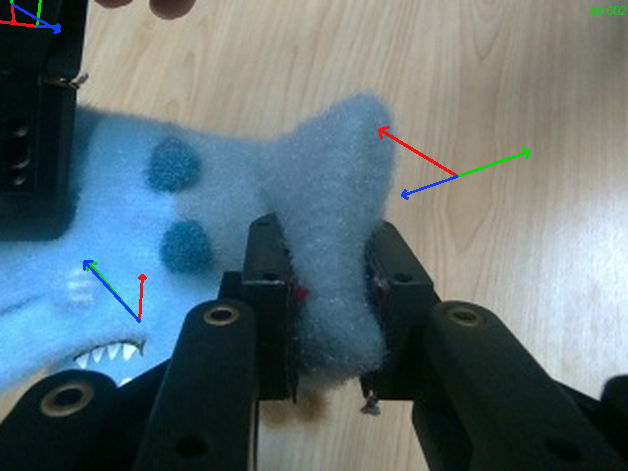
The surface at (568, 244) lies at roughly 22.0 cm from the camera.
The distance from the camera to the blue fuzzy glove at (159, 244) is 9.5 cm.
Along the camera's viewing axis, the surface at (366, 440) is 20.7 cm out.
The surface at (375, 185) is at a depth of 9.3 cm.
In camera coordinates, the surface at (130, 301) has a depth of 9.4 cm.
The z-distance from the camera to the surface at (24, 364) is 11.3 cm.
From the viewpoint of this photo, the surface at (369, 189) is 9.1 cm away.
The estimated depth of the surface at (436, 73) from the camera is 27.8 cm.
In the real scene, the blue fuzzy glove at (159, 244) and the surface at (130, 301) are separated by 1.5 cm, point to point.
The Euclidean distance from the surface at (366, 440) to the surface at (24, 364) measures 15.5 cm.
